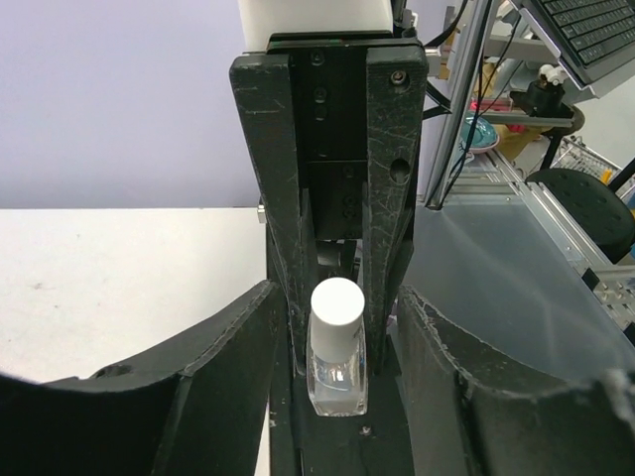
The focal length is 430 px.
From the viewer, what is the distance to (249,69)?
6.03 inches

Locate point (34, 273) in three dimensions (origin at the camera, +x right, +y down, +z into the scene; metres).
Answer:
(-0.409, 0.051, 0.649)

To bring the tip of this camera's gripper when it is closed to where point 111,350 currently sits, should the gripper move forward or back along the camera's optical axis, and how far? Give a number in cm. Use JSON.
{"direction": "forward", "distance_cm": 40.8}

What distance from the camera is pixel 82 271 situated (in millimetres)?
656

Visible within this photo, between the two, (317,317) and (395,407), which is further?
(395,407)

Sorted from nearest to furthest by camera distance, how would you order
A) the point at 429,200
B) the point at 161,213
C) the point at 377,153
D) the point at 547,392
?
the point at 547,392
the point at 377,153
the point at 161,213
the point at 429,200

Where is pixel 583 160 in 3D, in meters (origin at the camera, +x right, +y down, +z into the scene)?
(1.530, -0.448, 2.341)

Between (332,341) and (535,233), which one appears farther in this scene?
(535,233)

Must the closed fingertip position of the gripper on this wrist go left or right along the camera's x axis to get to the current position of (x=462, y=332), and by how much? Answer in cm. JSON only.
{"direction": "right", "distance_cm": 2.6}

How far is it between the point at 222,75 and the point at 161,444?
0.709 m

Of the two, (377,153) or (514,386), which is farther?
(377,153)

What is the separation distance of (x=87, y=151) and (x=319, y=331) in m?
0.760

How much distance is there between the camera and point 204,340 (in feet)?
0.307

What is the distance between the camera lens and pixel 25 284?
0.631m

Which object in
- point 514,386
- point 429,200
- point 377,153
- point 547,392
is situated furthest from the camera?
point 429,200

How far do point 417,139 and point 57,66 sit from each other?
69.5 cm

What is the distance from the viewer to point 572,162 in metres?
2.392

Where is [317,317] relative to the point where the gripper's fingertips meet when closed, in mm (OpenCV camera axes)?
(-7, 4, -27)

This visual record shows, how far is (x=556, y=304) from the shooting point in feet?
2.186

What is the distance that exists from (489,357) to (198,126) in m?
0.739

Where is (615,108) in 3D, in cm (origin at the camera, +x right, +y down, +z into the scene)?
(169.4, -73.6, 229.9)

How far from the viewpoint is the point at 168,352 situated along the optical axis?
88mm

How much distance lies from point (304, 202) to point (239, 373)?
8.6cm

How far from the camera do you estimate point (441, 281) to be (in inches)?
27.25

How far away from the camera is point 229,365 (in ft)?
0.302

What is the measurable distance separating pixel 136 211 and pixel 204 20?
0.337 meters

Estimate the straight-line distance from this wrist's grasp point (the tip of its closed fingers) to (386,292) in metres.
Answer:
0.029
